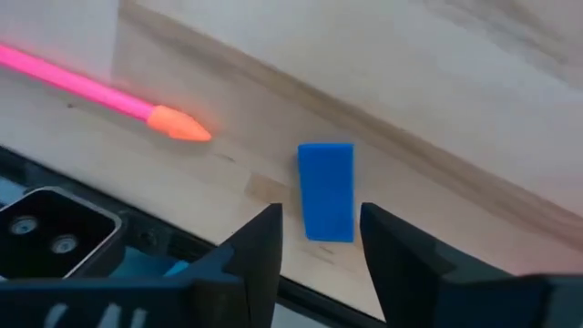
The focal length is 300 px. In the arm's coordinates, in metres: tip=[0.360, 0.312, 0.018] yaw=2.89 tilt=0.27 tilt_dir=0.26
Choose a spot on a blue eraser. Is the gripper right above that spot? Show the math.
Blue eraser: at (325, 190)
Spot straight below the gripper: (331, 193)
Gap right in the picture: about -0.002 m
Gap up in the picture: about 0.001 m
Picture right, in the arm's axes = (cos(yaw), sin(yaw)) = (cos(2.89), sin(2.89)) = (-0.969, 0.249)
Picture up, in the arm's axes = (-sin(yaw), cos(yaw)) = (-0.249, -0.969)
Move = gap right * picture right + gap up * picture up = -0.002 * (-0.969, 0.249) + 0.001 * (-0.249, -0.969) = (0.002, -0.001) m
Goal = tip + move = (0.360, 0.312) + (0.002, -0.001) = (0.362, 0.311) m
Length of the move = sqrt(0.002^2 + (-0.001)^2) = 0.002 m
Lined up (within 0.02 m)? 0.002 < 0.02, so yes
